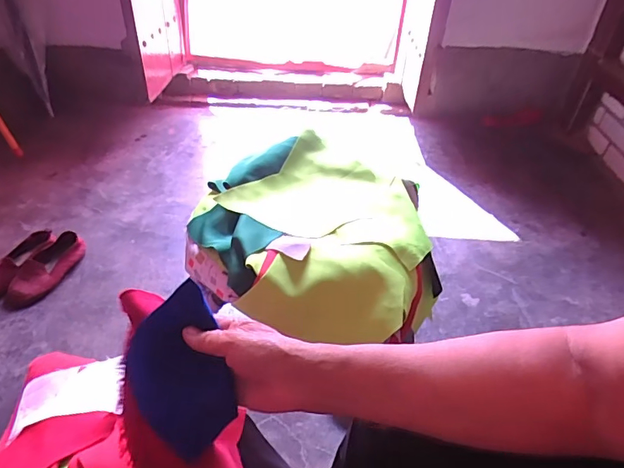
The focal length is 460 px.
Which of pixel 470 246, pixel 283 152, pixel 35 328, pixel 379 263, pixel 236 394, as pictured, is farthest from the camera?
pixel 470 246

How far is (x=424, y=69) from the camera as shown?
5.123 ft

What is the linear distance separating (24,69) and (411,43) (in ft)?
4.794

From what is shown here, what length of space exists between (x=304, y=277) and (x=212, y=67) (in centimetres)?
174.0

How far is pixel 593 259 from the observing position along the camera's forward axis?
1.234 metres

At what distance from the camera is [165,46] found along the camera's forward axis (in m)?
1.812

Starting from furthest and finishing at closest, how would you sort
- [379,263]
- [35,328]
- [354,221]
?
[35,328]
[354,221]
[379,263]

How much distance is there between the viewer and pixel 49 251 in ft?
3.575

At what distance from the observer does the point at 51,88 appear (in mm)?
1781

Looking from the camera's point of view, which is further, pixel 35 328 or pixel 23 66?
pixel 23 66

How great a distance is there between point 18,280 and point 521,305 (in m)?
1.137

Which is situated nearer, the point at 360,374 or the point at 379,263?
the point at 360,374

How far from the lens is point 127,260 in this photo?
112.0cm

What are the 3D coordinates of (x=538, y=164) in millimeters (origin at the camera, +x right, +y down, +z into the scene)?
(766, -235, 1638)

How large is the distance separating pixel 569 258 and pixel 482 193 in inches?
12.64

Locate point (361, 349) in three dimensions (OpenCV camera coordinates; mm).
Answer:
(38, 90, 367)

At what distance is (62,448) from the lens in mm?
408

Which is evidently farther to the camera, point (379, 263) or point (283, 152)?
point (283, 152)

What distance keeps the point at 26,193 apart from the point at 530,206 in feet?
5.020

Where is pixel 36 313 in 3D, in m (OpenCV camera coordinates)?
(-0.604, 0.174, 0.972)

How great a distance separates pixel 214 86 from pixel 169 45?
0.791 feet

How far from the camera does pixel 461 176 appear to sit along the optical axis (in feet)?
5.026

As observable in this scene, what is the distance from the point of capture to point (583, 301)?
1.113m
